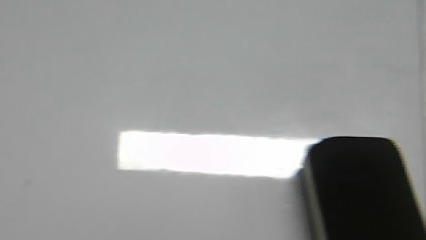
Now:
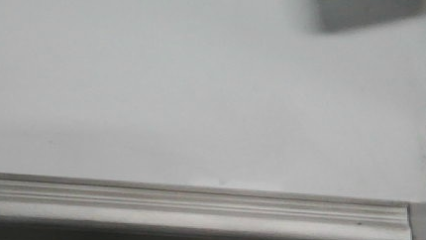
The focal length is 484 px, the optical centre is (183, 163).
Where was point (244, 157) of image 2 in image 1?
out of view
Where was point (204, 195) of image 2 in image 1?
out of view
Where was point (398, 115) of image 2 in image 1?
out of view
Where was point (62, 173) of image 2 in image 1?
out of view
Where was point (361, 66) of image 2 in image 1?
out of view
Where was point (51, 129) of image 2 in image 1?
out of view
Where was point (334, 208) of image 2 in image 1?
out of view
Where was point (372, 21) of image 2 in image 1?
out of view
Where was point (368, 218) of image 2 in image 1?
out of view
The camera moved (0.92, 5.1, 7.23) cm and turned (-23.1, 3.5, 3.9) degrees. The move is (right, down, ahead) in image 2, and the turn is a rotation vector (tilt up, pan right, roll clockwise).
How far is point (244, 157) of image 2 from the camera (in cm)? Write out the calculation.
Match in image 1: out of view, so can't triangulate
Estimated depth ≈ 20.1 cm
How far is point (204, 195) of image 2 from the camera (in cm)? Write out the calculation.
Match in image 1: out of view, so can't triangulate
Estimated depth ≈ 19.6 cm
